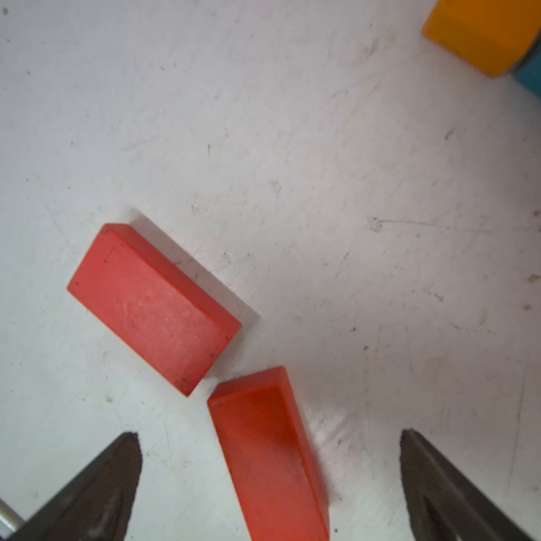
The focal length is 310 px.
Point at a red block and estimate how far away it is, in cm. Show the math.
Location: (130, 286)
Edges: (89, 250), (215, 361)
Span in the image = sqrt((215 - 89)^2 + (361 - 250)^2) = 168 px
True span ≈ 5.9 cm
Distance from the camera = focal length * true span / span in the image = 310 * 5.9 / 168 = 10.9 cm
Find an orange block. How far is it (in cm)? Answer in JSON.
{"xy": [487, 31], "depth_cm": 8.8}
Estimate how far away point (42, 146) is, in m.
0.126
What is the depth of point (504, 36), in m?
0.087
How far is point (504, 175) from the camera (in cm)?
10.4
